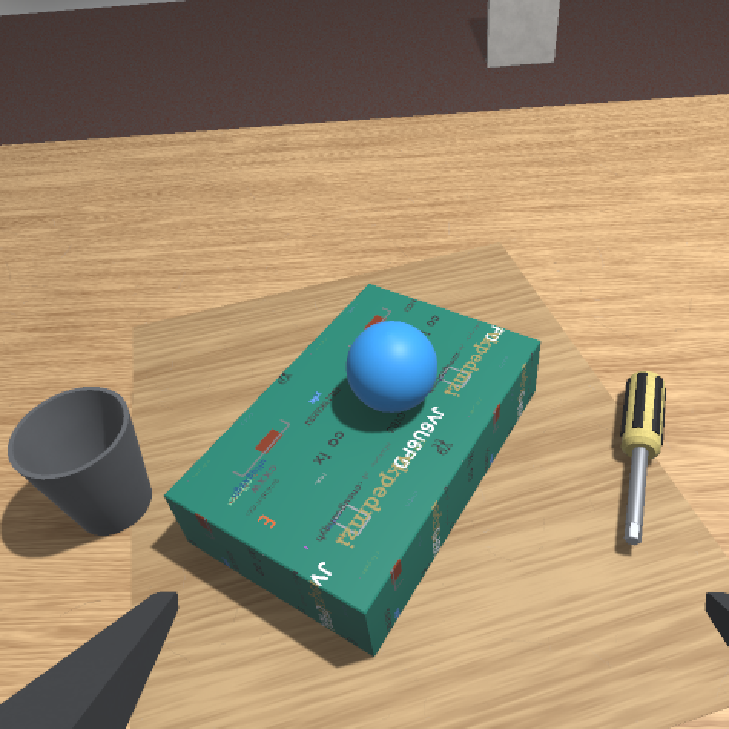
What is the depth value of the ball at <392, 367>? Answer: That's 38.6 cm.
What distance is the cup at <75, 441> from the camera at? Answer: Somewhere near 45.1 cm.
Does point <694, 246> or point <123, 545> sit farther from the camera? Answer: point <694, 246>
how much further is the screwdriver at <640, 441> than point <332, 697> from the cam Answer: Estimated 6.7 cm.
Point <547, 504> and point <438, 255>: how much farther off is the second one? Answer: That's about 20.0 cm.
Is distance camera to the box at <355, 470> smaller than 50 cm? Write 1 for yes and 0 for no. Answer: 1
